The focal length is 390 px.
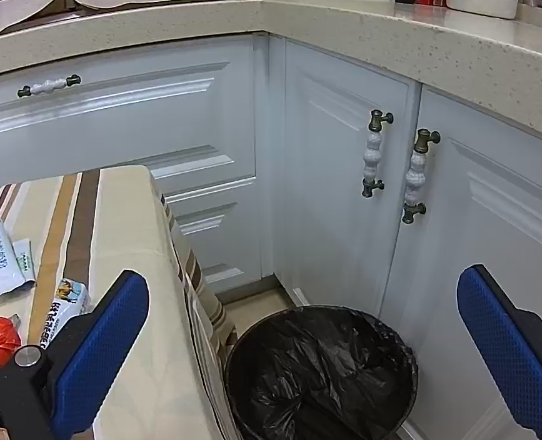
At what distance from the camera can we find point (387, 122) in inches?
17.21

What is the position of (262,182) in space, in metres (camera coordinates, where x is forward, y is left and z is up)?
(0.866, 0.018, 0.084)

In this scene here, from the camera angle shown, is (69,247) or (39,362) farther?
(69,247)

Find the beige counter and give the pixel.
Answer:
(484,47)

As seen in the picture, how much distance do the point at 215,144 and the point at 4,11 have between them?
52.6 cm

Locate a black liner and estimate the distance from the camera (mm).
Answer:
[320,379], 585 mm

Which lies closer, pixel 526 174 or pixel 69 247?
pixel 526 174

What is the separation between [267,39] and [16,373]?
2.394 feet

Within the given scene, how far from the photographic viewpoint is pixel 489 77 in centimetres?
26.5

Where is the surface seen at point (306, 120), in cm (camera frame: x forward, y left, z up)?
(64.3, -6.1, 17.1)

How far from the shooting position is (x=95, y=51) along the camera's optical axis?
56.2cm

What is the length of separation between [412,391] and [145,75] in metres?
0.670

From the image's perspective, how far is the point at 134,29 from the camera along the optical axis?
55.7cm

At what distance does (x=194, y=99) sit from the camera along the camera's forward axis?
2.278 feet

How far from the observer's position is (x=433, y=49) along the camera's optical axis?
1.024 ft

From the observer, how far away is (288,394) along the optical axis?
582 millimetres

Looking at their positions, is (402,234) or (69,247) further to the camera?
(402,234)

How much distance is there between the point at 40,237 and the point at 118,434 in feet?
0.913

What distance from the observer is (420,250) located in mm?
464
